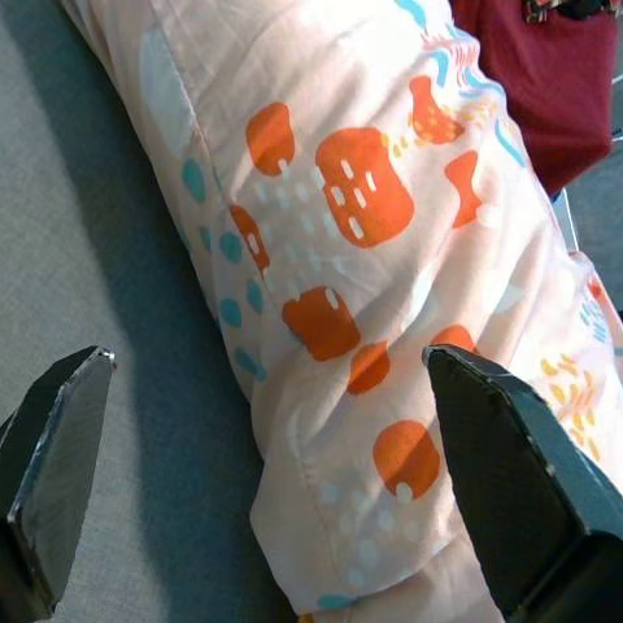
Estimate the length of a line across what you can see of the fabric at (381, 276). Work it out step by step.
True span: about 15.9 cm
Edges: (223, 332), (553, 217)
Apparent span = sqrt((553 - 223)^2 + (332 - 217)^2) = 349 px
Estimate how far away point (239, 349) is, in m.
0.24
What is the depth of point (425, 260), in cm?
18.7
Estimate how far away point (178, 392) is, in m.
0.23
